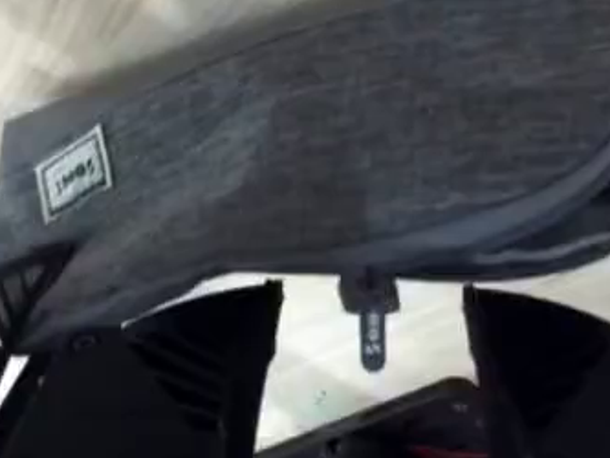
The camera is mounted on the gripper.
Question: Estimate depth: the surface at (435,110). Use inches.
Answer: 6.6

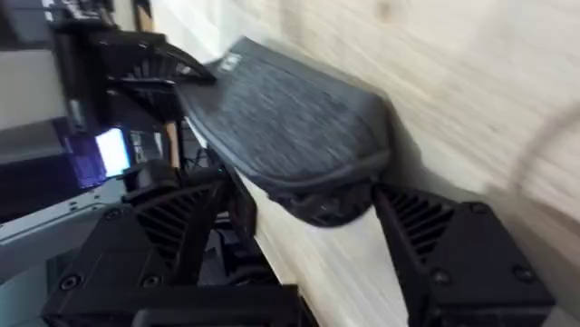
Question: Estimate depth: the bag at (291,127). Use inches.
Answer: 8.7

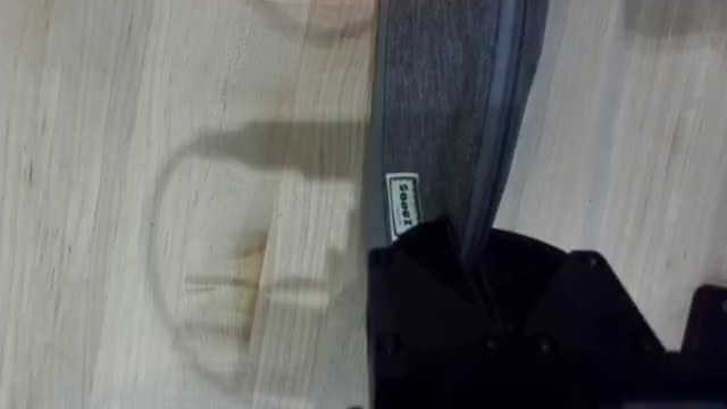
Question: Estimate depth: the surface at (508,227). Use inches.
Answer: 10.7

